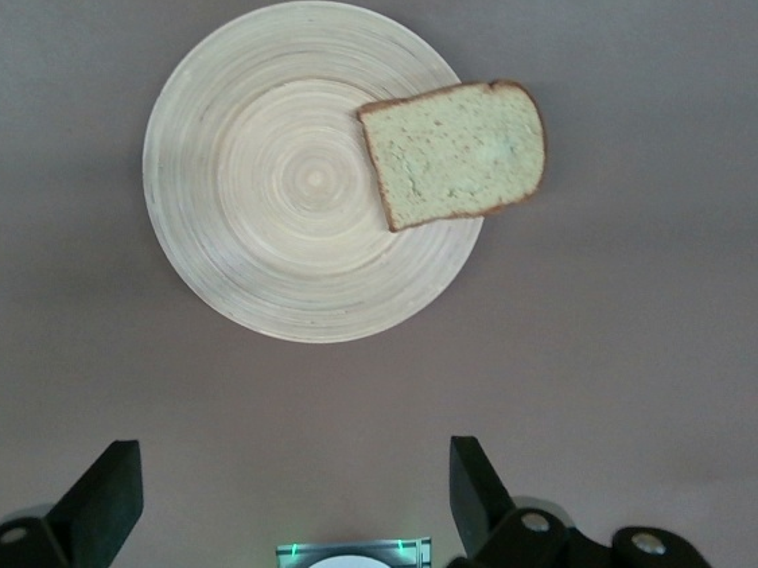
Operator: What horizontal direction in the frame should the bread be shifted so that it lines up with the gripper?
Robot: left
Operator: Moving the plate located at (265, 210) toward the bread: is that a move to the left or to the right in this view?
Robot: right
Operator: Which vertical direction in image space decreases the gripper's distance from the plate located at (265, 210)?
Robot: up
